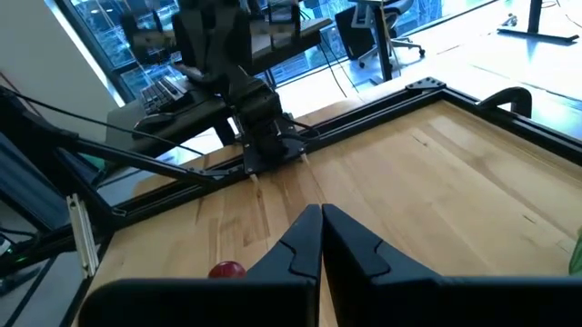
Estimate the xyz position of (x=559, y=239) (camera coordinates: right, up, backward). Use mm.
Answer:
(274, -80, -303)

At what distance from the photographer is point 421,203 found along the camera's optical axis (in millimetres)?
400

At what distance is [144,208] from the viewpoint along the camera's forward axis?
59.8 centimetres

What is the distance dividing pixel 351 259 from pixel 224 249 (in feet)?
1.37

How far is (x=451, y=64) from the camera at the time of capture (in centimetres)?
266.4

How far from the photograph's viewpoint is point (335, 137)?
1.954ft

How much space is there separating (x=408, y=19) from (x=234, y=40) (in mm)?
3697

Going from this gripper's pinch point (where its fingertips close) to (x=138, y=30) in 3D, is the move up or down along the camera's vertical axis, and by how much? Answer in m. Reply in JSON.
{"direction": "up", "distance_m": 0.158}

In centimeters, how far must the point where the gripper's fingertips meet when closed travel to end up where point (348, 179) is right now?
39.1

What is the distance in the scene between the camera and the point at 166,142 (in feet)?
2.54

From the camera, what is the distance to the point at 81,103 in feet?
9.71

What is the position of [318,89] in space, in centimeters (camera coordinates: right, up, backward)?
(23.6, 78.8, -315.1)

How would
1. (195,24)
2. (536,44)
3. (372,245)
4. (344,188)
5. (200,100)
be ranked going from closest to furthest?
(372,245)
(195,24)
(344,188)
(200,100)
(536,44)

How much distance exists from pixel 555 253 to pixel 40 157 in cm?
72.3

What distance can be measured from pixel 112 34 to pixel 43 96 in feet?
2.96

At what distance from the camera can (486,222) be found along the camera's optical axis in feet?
1.13

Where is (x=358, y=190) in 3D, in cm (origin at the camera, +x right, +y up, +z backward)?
(9.7, -4.3, -46.2)

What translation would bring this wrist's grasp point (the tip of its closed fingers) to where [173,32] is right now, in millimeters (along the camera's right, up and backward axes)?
(-146, 162, -211)

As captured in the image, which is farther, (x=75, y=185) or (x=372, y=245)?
(x=75, y=185)

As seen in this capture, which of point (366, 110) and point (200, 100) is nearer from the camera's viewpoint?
point (366, 110)

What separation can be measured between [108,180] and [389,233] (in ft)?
10.62

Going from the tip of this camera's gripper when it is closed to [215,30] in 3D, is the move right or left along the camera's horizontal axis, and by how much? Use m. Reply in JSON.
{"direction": "left", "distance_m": 0.097}

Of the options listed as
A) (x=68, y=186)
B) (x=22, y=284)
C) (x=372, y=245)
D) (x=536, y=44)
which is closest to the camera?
(x=372, y=245)

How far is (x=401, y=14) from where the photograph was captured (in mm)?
3005

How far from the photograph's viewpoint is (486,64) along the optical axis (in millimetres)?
2447

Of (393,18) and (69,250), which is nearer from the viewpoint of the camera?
(69,250)

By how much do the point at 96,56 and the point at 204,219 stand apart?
10.835 feet
